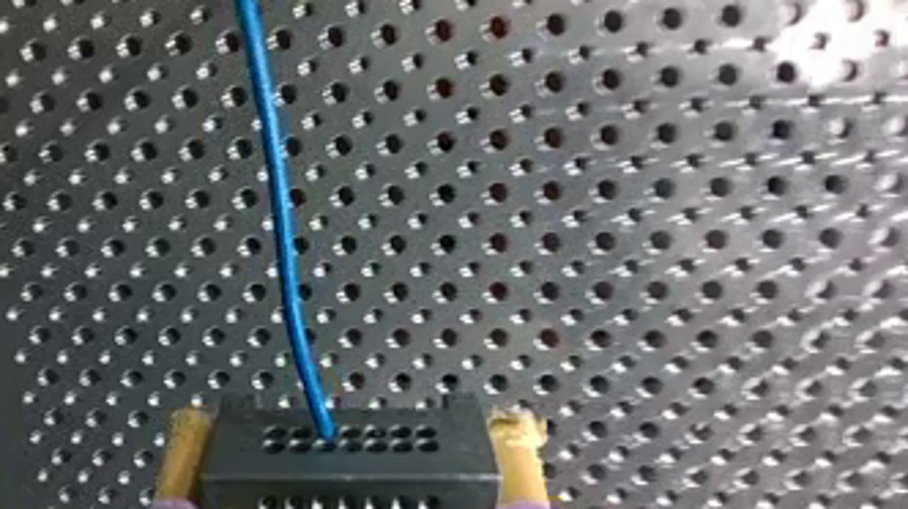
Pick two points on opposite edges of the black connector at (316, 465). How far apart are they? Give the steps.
True size ≈ 4.3 cm
Edge pixels: (195, 467), (495, 464)
Size in pixels = √((495 − 195)² + (467 − 464)²) = 300 px
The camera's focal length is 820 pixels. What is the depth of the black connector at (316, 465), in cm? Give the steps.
Depth = focal length × true size ÷ size in pixels = 820 × 4.3 ÷ 300 = 11.8 cm
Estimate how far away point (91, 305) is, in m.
0.359
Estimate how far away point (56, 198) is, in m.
0.348
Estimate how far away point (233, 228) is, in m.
0.339
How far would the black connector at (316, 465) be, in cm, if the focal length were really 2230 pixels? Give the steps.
Depth = focal length × true size ÷ size in pixels = 2230 × 4.3 ÷ 300 = 32.0 cm
